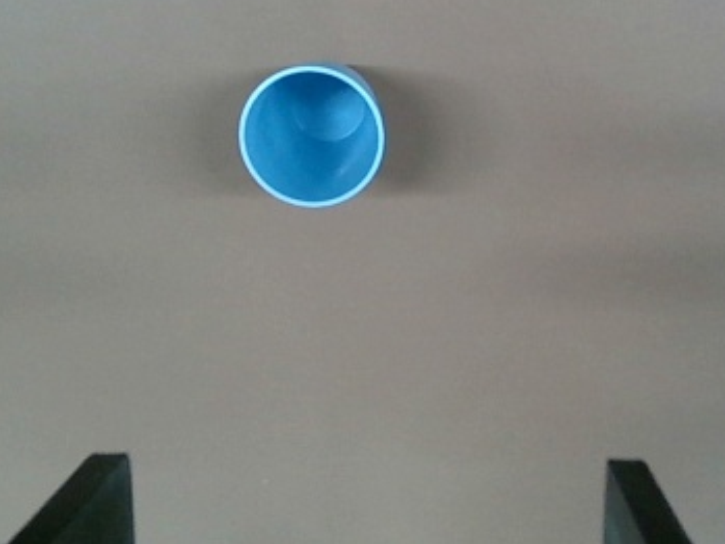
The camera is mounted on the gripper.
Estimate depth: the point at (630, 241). 55.5cm
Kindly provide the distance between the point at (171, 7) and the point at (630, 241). 35.0cm
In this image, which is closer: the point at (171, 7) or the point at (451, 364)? the point at (171, 7)
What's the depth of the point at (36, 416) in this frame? 64.6cm
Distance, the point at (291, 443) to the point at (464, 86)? 30.3cm
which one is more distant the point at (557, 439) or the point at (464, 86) the point at (557, 439)
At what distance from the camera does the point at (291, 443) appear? 63.7cm
